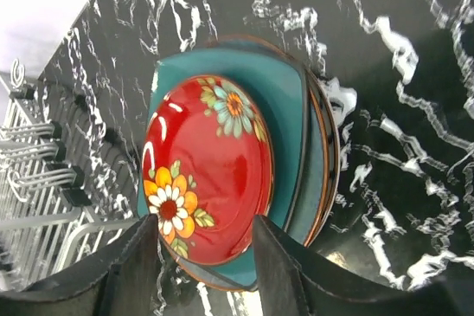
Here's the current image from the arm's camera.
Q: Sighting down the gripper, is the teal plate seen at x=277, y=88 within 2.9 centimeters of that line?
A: No.
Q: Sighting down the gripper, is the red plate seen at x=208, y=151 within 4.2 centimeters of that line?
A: No.
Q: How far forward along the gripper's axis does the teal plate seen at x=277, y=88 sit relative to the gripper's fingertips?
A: Roughly 11.5 centimeters.
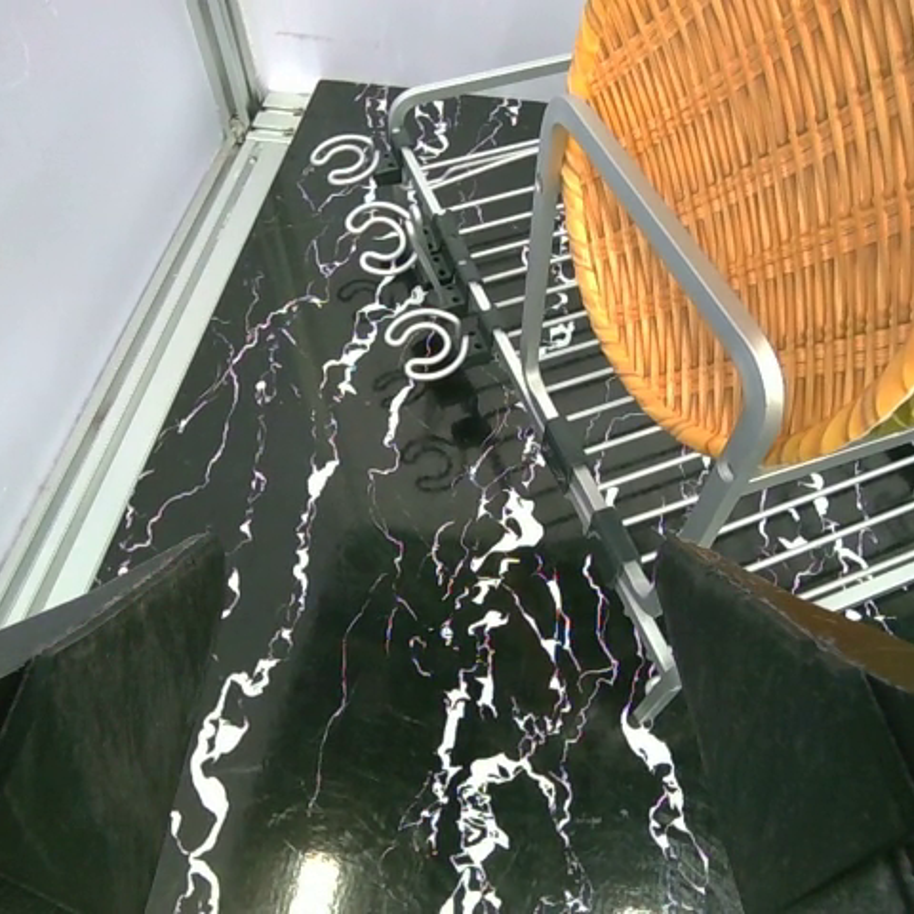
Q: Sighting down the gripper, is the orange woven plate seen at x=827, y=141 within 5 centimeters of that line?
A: No.
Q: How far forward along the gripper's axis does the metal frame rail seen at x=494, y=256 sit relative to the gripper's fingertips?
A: Roughly 39.2 centimeters.
